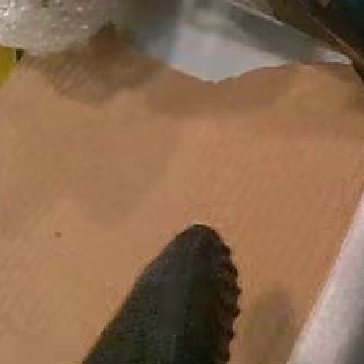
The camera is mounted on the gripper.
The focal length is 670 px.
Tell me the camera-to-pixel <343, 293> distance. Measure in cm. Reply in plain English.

That's 6.7 cm.

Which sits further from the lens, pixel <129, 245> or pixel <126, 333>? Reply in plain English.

Pixel <129, 245>, by depth.

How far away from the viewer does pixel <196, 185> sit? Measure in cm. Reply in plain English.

Approximately 16.7 cm.

